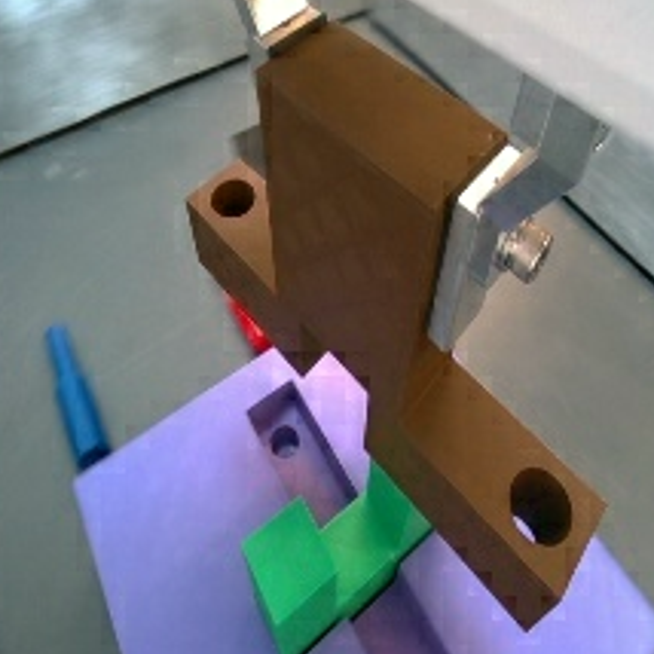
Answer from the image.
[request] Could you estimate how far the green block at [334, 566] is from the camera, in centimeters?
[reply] Roughly 20 cm.
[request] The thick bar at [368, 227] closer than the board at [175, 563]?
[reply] Yes.
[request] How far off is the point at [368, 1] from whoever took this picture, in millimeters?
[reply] Roughly 659 mm.
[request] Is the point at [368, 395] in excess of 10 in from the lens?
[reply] No.
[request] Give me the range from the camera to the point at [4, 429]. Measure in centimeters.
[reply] Roughly 35 cm.
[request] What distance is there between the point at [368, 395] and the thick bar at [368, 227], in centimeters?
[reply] Roughly 6 cm.
